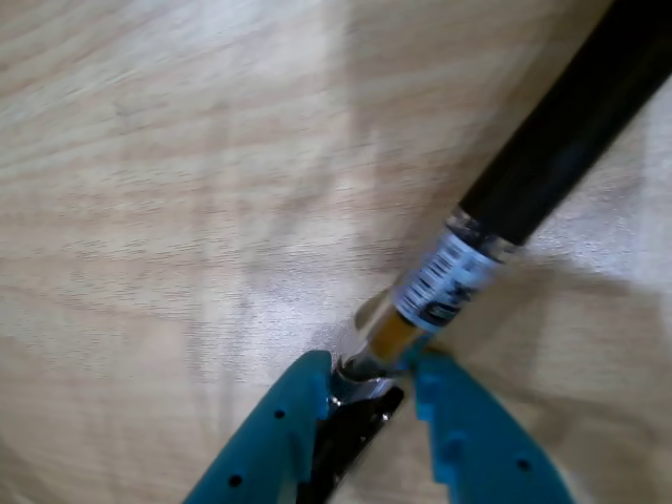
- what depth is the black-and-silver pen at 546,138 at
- 10 centimeters.
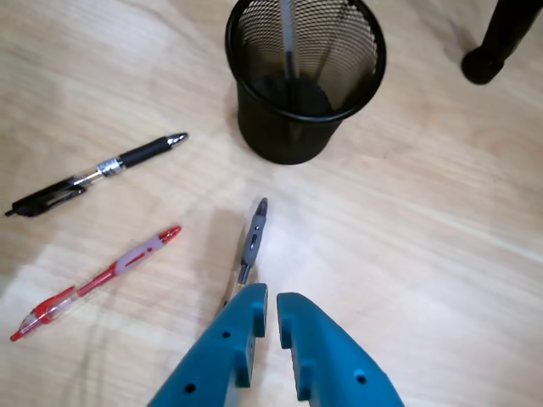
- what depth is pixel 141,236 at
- 20 centimeters.
